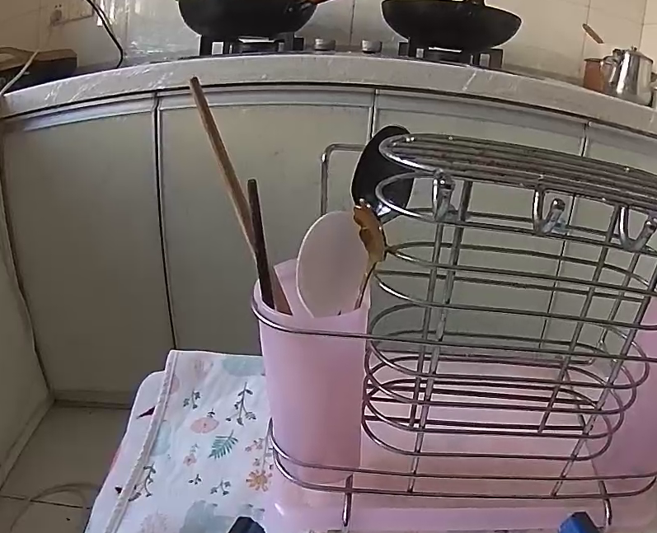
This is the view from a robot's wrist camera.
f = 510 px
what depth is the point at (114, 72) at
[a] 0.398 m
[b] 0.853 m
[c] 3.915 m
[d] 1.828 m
b
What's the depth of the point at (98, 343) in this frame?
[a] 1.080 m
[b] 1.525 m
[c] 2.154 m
a
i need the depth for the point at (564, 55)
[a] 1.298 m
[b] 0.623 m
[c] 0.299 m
a
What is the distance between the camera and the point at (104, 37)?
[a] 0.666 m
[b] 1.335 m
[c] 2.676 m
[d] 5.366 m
b
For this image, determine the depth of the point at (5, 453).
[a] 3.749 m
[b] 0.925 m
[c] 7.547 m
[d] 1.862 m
b
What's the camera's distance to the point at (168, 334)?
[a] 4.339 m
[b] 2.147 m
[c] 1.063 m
c
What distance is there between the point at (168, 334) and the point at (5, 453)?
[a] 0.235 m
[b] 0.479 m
b
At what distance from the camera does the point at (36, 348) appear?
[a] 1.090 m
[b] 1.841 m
a
